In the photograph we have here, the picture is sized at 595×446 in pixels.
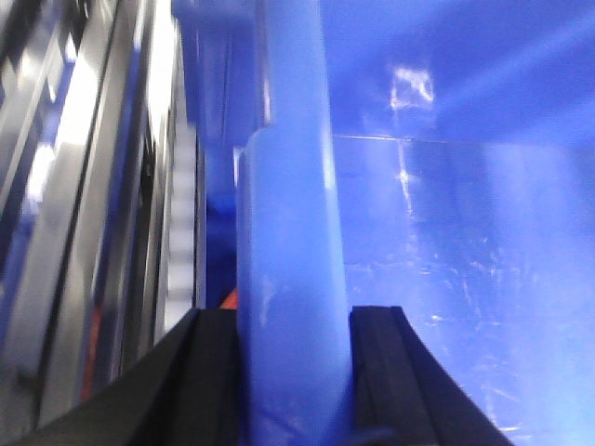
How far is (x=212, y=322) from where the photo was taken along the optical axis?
0.10 metres

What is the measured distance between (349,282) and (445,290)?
0.06 metres

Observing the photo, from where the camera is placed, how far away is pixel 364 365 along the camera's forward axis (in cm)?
8.5

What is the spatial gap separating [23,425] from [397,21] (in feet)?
1.08

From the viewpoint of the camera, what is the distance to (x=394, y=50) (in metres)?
0.24

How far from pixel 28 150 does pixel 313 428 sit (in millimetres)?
422

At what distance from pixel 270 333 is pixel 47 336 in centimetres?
30.1

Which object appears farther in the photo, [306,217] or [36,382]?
[36,382]

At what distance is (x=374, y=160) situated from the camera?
0.32 m

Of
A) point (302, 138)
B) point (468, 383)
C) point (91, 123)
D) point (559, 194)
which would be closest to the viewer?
point (302, 138)

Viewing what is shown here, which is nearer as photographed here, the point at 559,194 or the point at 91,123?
the point at 559,194

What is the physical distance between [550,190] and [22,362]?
15.29 inches

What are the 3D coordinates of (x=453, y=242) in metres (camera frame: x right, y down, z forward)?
(0.111, 0.025, 0.306)

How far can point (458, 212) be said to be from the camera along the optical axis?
1.036 feet

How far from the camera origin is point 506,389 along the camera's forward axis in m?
0.28

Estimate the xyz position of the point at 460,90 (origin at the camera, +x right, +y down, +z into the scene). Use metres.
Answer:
(0.105, -0.068, 0.280)

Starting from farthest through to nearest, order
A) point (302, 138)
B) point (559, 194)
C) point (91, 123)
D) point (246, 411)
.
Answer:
point (91, 123), point (559, 194), point (302, 138), point (246, 411)

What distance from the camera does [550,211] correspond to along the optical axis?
328 mm

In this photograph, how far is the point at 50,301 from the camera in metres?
0.34

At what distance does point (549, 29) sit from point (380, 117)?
103 millimetres

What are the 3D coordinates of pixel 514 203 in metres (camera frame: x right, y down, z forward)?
(0.160, 0.000, 0.326)

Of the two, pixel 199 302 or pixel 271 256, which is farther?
pixel 199 302

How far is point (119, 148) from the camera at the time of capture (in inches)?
17.11
